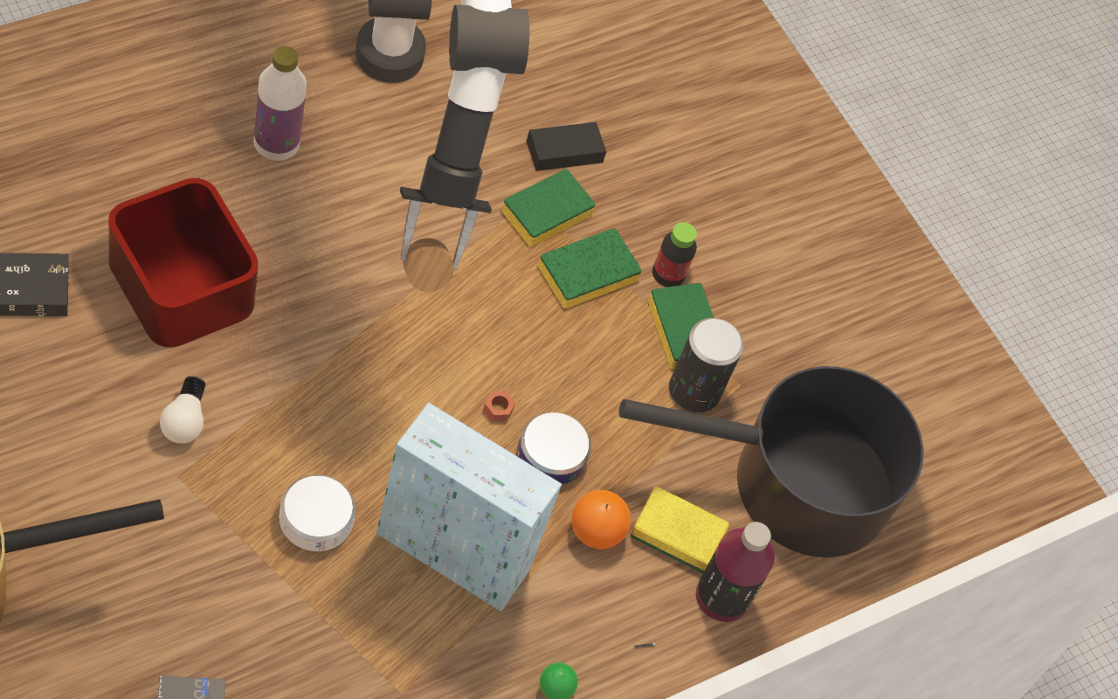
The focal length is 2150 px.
Q: Any idea how far the pot near (818, 455) is from the spot at pixel (986, 401) (metres)? Just the number.
A: 0.25
Q: Report the point-to-point distance between the can near (555, 446) and the sponge near (589, 267). Answer in metres. Just the number.
A: 0.27
Q: Camera-to-can near (555, 446) range (metres)? Just the number.
A: 2.54
Q: Determine whether the spot at pixel (214, 642) or the spot at pixel (886, 192) is closer to the camera.
A: spot at pixel (214, 642)
Q: is the spot at pixel (824, 551) closer than 5 m to the camera
A: yes
